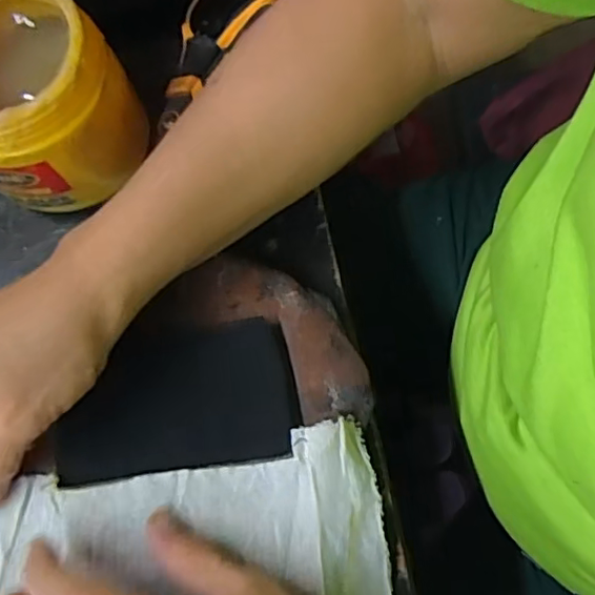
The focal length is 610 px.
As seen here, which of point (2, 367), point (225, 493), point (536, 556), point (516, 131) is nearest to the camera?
point (2, 367)

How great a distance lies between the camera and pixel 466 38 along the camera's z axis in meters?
0.287

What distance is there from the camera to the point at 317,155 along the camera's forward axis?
0.312m

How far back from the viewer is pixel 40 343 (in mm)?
267

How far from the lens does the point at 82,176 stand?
34.7 cm

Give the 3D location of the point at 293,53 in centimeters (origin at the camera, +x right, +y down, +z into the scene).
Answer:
(0.0, -11.1, 29.0)

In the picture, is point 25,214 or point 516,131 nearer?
point 25,214

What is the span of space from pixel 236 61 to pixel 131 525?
0.222 m

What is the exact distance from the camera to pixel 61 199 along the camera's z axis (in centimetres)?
35.9

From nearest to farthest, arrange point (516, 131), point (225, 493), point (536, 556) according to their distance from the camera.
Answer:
point (225, 493) < point (536, 556) < point (516, 131)

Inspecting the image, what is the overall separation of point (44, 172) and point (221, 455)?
16.7 cm

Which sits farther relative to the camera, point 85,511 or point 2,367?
point 85,511

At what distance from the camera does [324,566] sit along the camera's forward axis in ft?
0.926

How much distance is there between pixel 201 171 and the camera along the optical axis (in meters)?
0.285

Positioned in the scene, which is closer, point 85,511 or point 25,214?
point 85,511

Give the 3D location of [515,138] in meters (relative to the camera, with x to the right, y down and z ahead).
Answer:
(0.215, -0.156, 0.583)

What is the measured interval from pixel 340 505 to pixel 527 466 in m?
0.115

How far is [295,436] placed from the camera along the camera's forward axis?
295 mm

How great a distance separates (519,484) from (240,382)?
6.75 inches

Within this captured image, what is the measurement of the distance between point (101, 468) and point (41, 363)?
0.072 meters

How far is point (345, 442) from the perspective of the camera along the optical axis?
0.966 ft

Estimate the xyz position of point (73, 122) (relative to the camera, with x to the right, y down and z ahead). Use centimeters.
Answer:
(-10.4, -8.3, 31.9)

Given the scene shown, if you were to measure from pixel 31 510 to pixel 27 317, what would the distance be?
10.4cm
